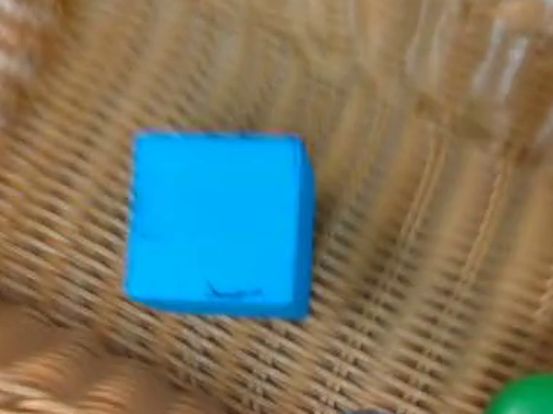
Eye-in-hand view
- distance from camera to the spot at (x=32, y=221): 0.34 m
- dist the spot at (x=137, y=224) to the spot at (x=283, y=93): 0.09 m
- the spot at (x=361, y=177) distance from lens: 0.33 m
- dist the spot at (x=380, y=147) to the spot at (x=21, y=70): 0.14 m
- direct distance the spot at (x=361, y=177)–the spot at (x=32, y=221): 0.12 m
